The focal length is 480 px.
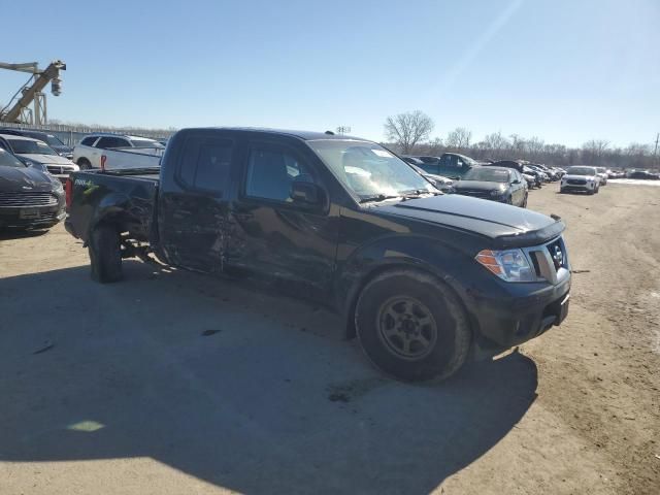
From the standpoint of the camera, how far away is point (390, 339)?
12.3 ft

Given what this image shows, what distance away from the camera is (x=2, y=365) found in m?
3.80

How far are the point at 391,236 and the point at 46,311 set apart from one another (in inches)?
146

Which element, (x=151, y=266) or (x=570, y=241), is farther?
(x=570, y=241)

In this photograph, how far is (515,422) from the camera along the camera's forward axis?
3262 millimetres

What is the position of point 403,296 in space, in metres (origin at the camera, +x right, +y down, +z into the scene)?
(0.56, 0.37, 3.65)

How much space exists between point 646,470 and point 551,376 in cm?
116

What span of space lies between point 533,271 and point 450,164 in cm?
2202

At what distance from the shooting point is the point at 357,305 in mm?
3891

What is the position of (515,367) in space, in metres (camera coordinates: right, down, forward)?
(1.58, 1.03, 4.11)

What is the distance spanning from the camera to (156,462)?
8.89ft

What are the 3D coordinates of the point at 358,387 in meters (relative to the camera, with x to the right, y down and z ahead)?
(0.22, 1.07, 3.67)

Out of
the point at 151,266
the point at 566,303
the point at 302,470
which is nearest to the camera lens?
the point at 302,470

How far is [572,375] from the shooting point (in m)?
4.00

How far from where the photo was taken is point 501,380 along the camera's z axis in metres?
3.87

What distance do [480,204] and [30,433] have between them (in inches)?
152

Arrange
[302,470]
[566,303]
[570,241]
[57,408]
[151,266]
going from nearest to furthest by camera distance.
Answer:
[302,470], [57,408], [566,303], [151,266], [570,241]

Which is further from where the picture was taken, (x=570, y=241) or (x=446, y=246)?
(x=570, y=241)

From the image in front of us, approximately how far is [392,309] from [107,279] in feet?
13.0

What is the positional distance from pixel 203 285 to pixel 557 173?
58093mm

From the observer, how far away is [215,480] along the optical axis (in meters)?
2.58

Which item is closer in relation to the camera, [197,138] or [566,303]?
[566,303]

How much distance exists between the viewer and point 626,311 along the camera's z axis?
5730 mm
